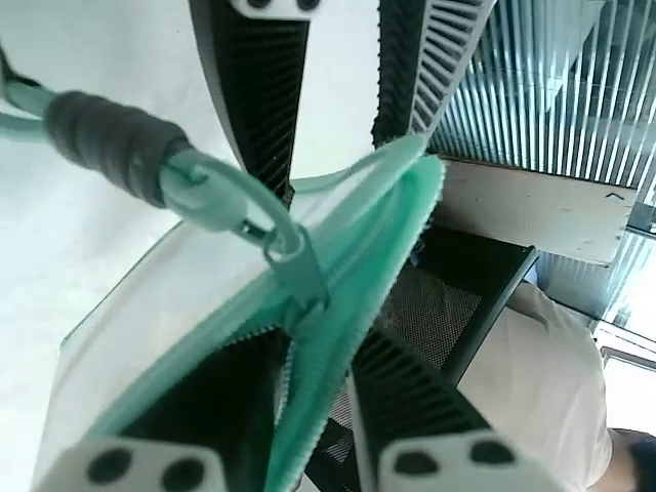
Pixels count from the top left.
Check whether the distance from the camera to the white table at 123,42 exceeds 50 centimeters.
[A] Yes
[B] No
[B]

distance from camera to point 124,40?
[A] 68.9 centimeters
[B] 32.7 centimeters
[B]

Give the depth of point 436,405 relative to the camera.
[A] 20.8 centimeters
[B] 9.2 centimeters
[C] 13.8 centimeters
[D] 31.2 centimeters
[B]

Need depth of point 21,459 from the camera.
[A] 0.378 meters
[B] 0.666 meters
[A]

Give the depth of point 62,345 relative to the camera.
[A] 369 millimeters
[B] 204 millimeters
[A]

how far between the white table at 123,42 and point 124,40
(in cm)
0.2 centimeters

